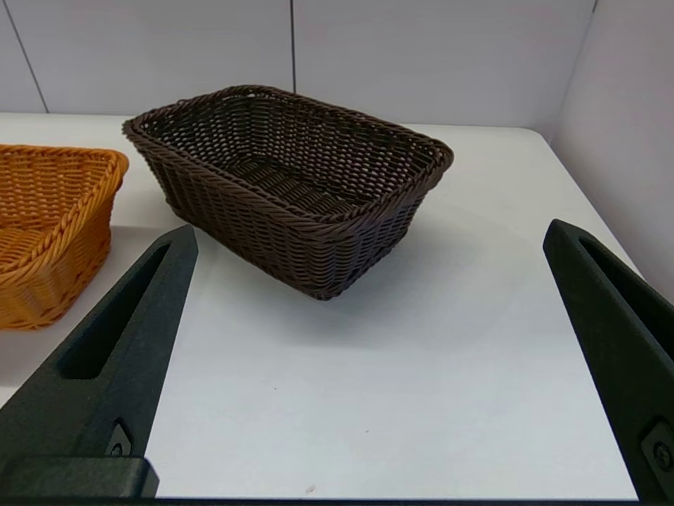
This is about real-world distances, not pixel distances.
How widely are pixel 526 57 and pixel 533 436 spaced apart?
1.753 ft

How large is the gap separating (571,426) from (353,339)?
162mm

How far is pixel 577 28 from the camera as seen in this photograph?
608 millimetres

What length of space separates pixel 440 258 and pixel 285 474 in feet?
0.821

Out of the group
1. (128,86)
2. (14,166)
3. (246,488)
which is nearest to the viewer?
(246,488)

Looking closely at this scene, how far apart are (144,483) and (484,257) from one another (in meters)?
0.423

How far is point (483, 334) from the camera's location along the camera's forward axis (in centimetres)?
36.8

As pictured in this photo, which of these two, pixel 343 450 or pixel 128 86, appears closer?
pixel 343 450

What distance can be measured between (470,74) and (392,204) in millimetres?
404

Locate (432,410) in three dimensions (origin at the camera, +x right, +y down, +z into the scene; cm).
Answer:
(6.5, 10.9, 31.2)

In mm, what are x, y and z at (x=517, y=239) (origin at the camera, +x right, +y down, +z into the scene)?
(185, -13, 470)

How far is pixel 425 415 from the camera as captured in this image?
1.013ft

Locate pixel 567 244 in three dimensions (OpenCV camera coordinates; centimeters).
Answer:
(5.7, -0.2, 11.2)

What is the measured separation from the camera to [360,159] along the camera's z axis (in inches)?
18.92

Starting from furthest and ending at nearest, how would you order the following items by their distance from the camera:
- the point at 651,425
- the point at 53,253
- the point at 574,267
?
1. the point at 53,253
2. the point at 574,267
3. the point at 651,425

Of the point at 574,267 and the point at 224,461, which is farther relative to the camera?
the point at 224,461

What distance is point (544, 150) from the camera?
638 millimetres

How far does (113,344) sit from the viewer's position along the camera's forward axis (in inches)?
3.47

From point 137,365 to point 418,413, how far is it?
260 mm

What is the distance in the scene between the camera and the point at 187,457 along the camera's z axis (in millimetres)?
283

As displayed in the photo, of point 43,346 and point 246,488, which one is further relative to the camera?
point 43,346

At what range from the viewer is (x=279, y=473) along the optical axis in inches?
10.87

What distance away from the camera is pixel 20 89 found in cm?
70.3
